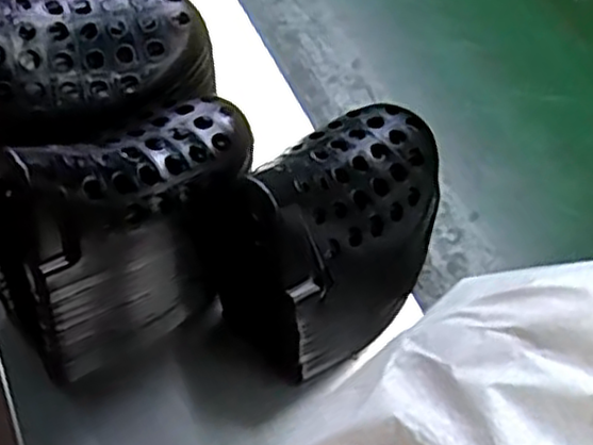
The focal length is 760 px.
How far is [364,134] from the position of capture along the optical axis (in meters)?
0.411

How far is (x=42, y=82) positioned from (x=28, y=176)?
96 millimetres

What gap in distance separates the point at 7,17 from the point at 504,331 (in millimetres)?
315

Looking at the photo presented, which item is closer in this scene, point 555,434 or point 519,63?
point 555,434

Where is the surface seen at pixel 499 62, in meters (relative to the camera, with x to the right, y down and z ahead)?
(0.157, -0.124, 0.588)

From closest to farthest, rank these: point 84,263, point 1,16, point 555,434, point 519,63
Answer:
point 555,434 < point 84,263 < point 1,16 < point 519,63

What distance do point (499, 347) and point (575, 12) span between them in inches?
20.94

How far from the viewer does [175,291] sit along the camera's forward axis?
16.08 inches

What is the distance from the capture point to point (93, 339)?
0.389 meters

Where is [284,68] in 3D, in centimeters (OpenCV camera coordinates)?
(-0.9, -11.9, 58.5)

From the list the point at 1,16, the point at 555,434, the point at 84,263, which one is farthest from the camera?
the point at 1,16

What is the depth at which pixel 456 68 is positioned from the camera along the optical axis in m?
0.583

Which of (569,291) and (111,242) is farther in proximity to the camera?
(111,242)

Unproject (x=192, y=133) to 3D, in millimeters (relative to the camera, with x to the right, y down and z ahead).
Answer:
(-52, -44, 377)

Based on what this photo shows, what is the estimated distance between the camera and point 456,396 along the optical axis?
168 mm

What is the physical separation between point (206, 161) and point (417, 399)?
0.220 m

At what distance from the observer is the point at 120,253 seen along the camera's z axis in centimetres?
35.1

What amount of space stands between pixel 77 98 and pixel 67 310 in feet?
0.393

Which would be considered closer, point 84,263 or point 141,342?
point 84,263

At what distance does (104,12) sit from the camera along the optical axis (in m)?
0.411

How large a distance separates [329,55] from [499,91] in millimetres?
132

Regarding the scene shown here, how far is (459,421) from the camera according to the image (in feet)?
0.541

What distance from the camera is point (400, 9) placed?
617 mm
